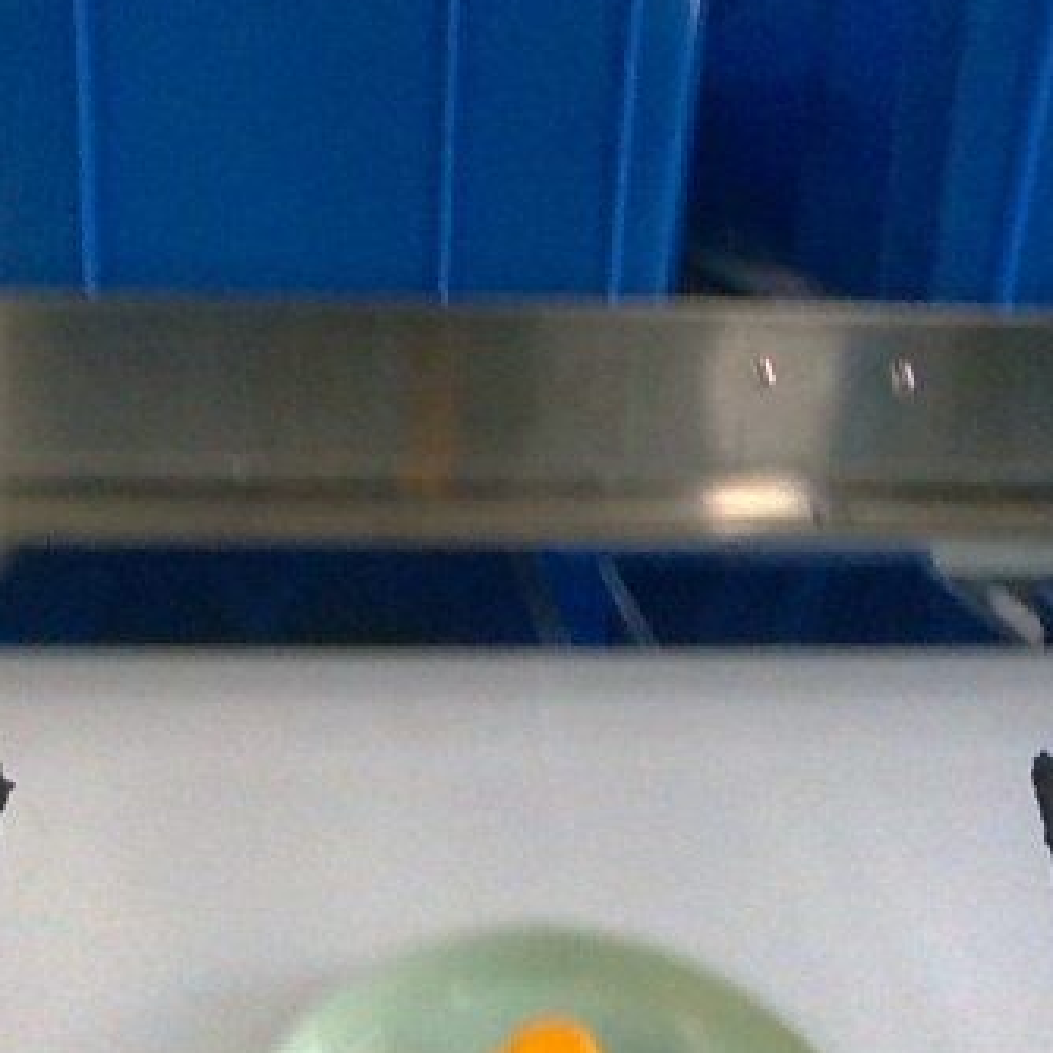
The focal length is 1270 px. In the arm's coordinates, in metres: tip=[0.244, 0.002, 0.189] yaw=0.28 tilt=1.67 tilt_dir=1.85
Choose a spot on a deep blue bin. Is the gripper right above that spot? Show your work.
Deep blue bin: pixel (193, 67)
Going straight down, the gripper lands: below the image
Error right in the image ≈ -0.079 m
Error up in the image ≈ 0.390 m
Image right, in the arm's axes = (cos(yaw), sin(yaw)) = (cos(0.28), sin(0.28)) = (0.961, 0.276)
Image up, in the arm's axes = (-sin(yaw), cos(yaw)) = (-0.276, 0.961)
Move = error right × image right + error up × image up = -0.079 × (0.961, 0.276) + 0.390 × (-0.276, 0.961) = (-0.184, 0.353) m
Target = tip + move = (0.244, 0.002) + (-0.184, 0.353) = (0.060, 0.355) m
Distance to move = √((-0.184)² + 0.353²) = 0.398 m
Lined up (within 0.02 m)? 0.398 ≥ 0.02, so no
